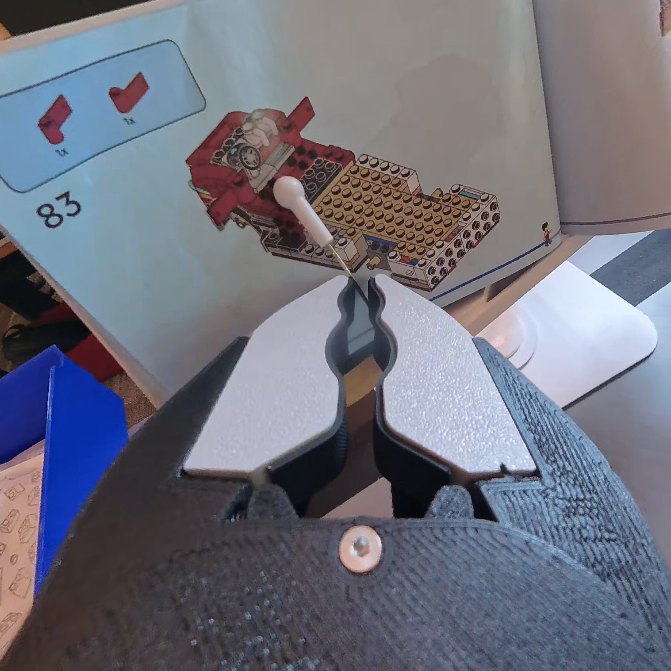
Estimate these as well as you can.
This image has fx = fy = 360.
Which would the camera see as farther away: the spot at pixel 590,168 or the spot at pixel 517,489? I think the spot at pixel 590,168.
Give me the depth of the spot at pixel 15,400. Its depth is about 0.400 metres.
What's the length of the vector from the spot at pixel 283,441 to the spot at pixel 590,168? The distance is about 0.165 metres.
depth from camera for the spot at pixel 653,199 0.135 metres, roughly.
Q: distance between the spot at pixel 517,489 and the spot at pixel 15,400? Around 0.492 metres, point to point.
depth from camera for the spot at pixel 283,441 0.072 metres or so.
